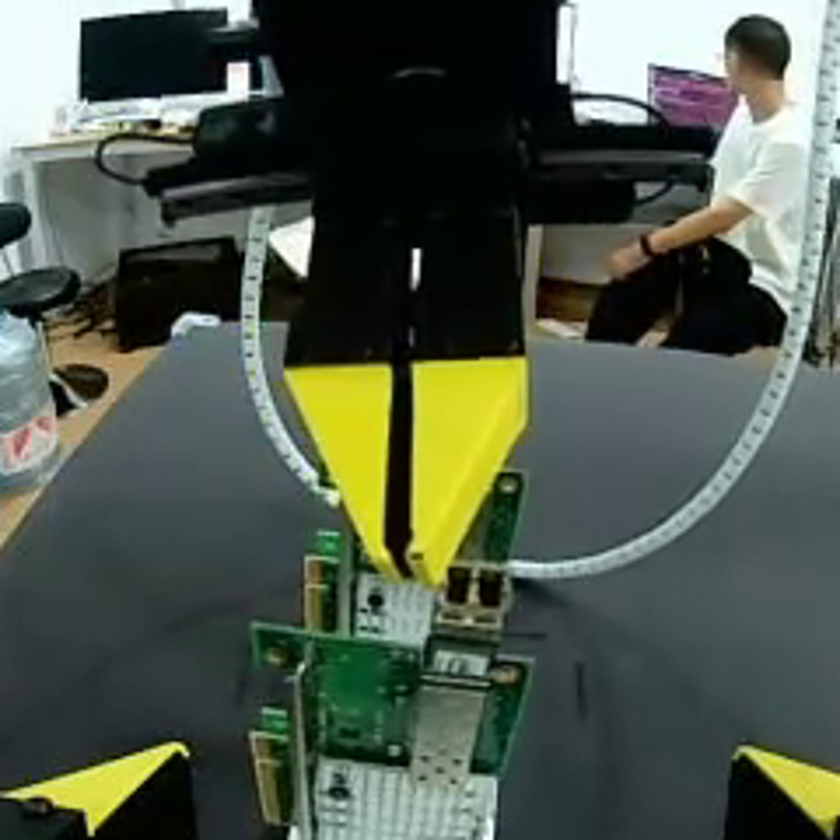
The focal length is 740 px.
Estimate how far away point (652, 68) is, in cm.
228.0
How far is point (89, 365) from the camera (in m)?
2.244
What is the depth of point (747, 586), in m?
0.407
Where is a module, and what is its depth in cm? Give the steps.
Pixel: (390, 750)
Edge pixels: (290, 680), (525, 687)
Apparent span = √((525 − 290)² + (687 − 680)²) = 235 px
Real span ≈ 5.5 cm
Distance = focal length × real span / apparent span = 740 × 5.5 / 235 = 17.3 cm
